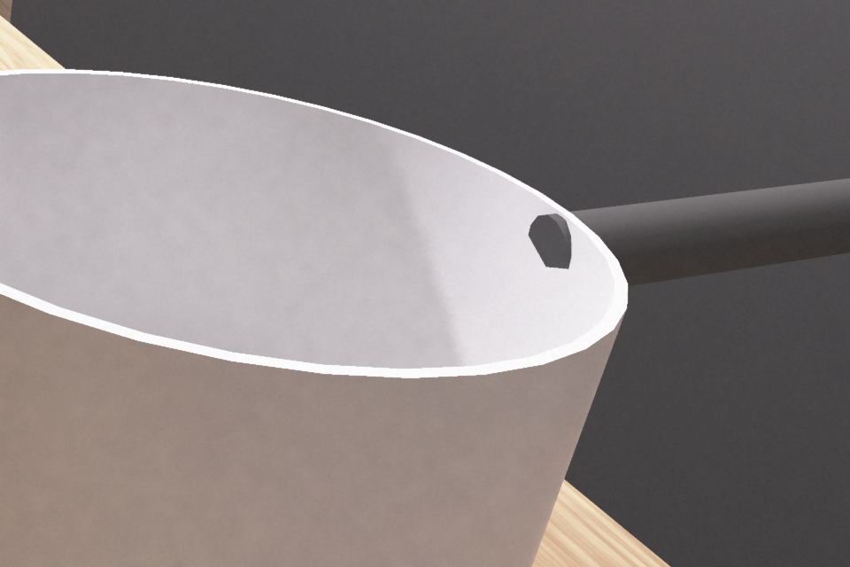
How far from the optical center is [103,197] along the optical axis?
13.01 inches

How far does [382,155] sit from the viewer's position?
0.337 meters

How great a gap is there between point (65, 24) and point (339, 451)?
54.35 inches

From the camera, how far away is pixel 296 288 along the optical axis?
0.356m

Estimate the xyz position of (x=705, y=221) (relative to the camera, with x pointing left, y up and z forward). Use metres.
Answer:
(-0.074, 0.017, 0.310)

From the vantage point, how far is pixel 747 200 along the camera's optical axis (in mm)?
319

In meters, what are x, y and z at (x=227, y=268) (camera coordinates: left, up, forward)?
(0.060, 0.004, 0.353)

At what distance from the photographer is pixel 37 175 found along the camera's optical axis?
0.314 meters

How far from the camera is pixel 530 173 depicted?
2.717 ft

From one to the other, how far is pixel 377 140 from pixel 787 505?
1.448ft

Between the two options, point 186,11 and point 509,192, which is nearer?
point 509,192

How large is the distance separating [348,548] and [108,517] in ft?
0.135

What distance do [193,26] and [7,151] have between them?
93.6 centimetres

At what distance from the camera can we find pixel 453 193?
32.9 cm

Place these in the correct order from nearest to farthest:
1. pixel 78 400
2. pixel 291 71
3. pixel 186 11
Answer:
pixel 78 400 < pixel 291 71 < pixel 186 11

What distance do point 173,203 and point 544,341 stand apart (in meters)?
0.118

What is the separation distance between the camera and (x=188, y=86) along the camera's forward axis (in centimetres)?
32.9

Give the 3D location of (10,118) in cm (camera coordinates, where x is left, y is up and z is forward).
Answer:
(10.6, 4.2, 30.0)

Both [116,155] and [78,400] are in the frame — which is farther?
[116,155]

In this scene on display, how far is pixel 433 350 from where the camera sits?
0.341 meters

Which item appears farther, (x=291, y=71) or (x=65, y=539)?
(x=291, y=71)

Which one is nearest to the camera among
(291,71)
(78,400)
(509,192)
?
(78,400)

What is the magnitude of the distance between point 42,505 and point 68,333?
33 millimetres
